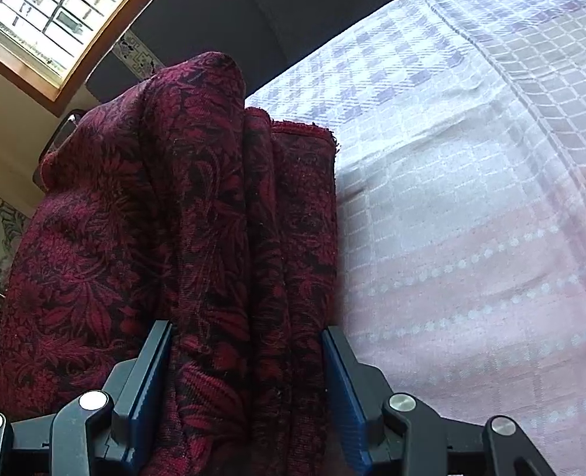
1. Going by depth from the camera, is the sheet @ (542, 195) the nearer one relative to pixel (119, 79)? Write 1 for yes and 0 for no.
1
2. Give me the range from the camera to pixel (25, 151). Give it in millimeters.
Its depth is about 1308 mm.
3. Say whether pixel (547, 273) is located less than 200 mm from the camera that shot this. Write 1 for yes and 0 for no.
1
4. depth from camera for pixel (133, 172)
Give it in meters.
Roughly 0.12 m from the viewpoint.
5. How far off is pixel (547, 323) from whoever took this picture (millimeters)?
The camera is 78 mm from pixel (547, 323).
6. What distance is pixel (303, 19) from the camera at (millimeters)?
About 701 mm.
